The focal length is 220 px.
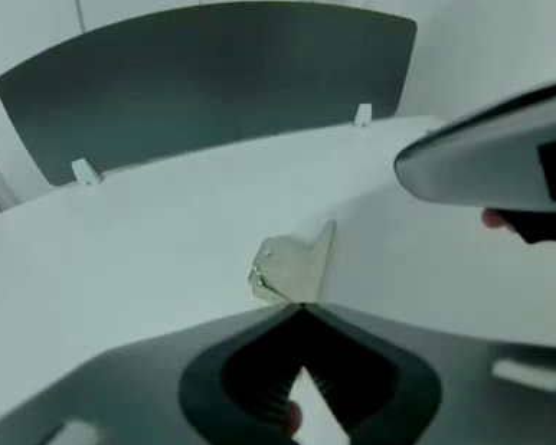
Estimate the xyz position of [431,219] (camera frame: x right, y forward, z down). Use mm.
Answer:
(220, 272, 1)

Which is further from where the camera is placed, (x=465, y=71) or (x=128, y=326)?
(x=465, y=71)

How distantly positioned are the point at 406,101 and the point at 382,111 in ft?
0.64

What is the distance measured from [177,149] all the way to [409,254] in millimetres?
414

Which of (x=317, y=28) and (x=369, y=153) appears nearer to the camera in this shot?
(x=317, y=28)

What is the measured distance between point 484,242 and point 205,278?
0.38 metres

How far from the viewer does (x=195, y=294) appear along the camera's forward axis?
0.24 meters

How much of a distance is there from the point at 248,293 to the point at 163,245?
0.13 metres

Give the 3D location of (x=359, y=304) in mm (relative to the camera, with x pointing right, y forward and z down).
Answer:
(85, 218, 89)

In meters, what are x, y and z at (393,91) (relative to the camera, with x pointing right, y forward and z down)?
(0.255, 0.386, -0.284)

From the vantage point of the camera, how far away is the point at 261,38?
26.4 cm

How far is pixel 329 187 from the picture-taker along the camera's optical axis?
321mm

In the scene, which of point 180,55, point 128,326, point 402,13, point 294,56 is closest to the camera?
point 128,326

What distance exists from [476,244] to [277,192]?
301 millimetres

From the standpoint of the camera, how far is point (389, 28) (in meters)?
0.28

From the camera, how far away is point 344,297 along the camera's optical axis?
8.81 inches

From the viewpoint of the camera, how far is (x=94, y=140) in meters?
0.30

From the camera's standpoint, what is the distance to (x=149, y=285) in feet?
0.79

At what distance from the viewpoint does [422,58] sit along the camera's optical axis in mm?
399

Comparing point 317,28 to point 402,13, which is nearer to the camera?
point 317,28

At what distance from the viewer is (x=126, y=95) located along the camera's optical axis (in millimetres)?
269

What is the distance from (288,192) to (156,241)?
200 millimetres

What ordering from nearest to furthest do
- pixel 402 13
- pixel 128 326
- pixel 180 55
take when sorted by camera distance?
pixel 128 326
pixel 180 55
pixel 402 13
